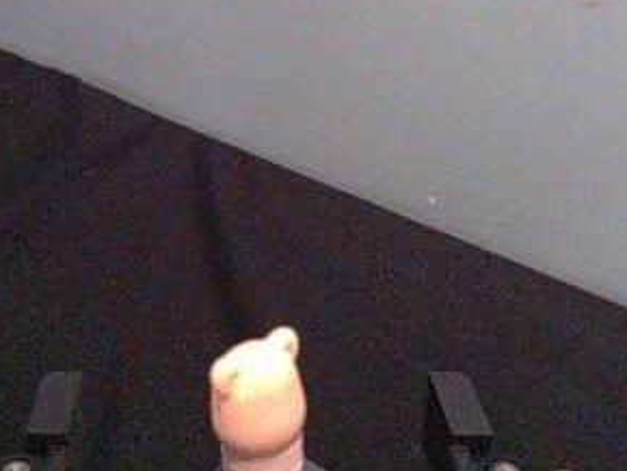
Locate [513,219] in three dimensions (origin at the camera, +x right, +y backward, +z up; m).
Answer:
(0.103, -0.460, 0.010)

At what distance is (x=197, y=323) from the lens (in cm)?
39.5

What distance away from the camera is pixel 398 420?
0.374 m

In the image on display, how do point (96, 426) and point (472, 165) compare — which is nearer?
point (96, 426)

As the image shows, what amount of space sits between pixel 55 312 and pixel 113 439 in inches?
2.84

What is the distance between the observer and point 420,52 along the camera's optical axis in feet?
1.426

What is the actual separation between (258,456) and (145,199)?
32.0cm

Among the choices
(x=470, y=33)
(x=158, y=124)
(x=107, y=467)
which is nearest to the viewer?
(x=107, y=467)

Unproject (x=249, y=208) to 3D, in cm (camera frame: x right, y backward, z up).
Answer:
(-3.5, -45.9, 1.5)

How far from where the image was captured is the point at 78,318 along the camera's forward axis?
0.386 meters

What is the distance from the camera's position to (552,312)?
0.432 m

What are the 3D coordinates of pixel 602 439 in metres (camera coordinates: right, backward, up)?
(0.118, -0.381, -0.083)

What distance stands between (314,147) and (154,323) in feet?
0.510

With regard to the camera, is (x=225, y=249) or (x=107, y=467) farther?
(x=225, y=249)

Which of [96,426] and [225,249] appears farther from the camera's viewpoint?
[225,249]

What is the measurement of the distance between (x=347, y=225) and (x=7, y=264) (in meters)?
0.175

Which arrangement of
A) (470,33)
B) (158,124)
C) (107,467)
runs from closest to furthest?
(107,467), (470,33), (158,124)

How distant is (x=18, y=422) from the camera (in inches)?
13.57

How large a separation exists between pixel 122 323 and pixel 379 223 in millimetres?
150

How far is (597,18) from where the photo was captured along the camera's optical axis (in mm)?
389

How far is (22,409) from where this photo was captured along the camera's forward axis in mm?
350

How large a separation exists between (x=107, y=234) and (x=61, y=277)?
3.7cm

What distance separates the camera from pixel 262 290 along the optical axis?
0.415m
